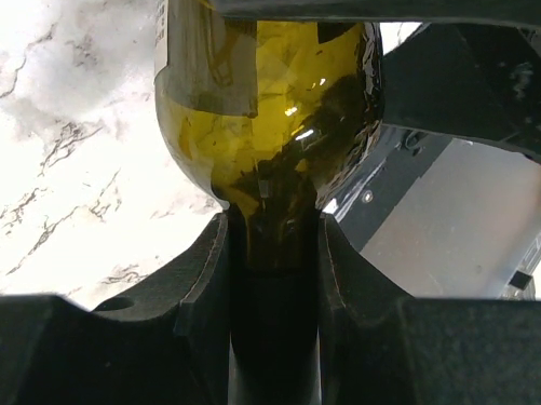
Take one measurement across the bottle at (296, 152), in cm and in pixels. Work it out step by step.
True size: about 5.8 cm
Opposite edges: (171, 152), (366, 152)
Size in the image = 366 - 171 = 195 px
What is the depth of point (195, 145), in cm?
11.7
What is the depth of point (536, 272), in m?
0.808
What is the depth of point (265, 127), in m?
0.111
